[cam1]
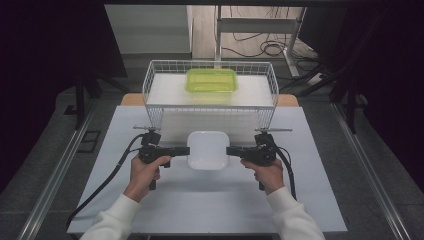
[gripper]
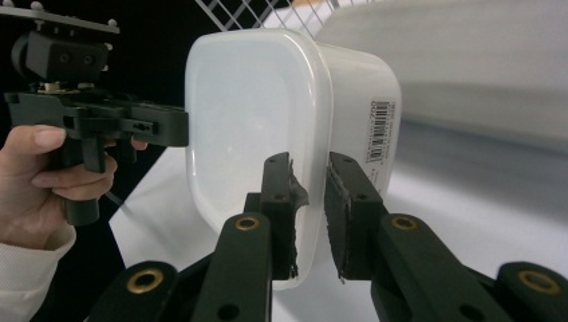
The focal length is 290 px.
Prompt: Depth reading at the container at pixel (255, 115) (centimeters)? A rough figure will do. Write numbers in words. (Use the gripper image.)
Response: fifteen centimetres

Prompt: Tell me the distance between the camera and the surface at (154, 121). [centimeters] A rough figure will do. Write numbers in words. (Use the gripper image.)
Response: twenty centimetres

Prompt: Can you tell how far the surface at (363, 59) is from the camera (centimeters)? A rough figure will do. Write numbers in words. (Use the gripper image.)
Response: fourteen centimetres

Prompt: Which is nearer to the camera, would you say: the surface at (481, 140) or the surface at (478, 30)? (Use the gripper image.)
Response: the surface at (481, 140)

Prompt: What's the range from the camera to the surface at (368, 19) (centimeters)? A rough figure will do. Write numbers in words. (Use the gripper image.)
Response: thirty-five centimetres

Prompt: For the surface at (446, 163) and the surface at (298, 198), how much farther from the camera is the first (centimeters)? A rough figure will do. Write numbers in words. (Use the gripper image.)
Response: twelve centimetres

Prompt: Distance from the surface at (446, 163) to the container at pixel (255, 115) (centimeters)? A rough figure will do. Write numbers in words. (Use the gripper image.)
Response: sixteen centimetres

